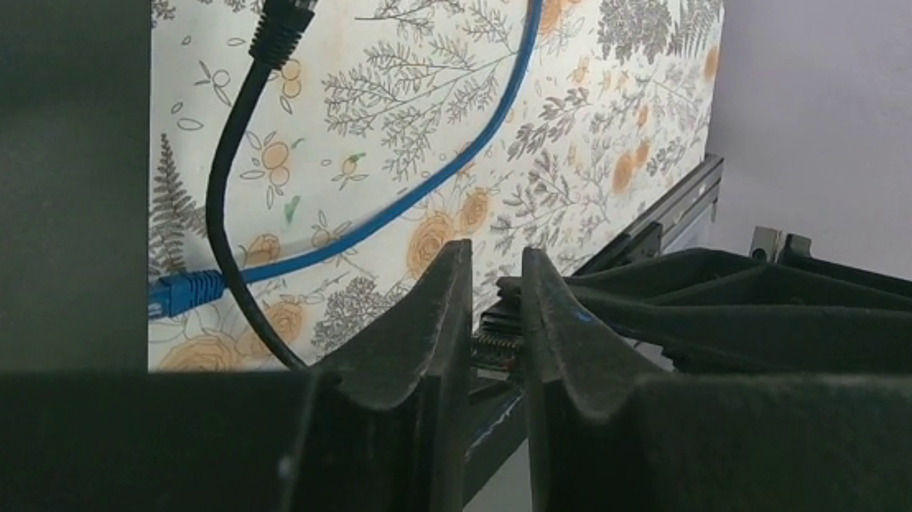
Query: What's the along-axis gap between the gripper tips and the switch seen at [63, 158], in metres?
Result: 0.039 m
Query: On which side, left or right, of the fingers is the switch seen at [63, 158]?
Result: left
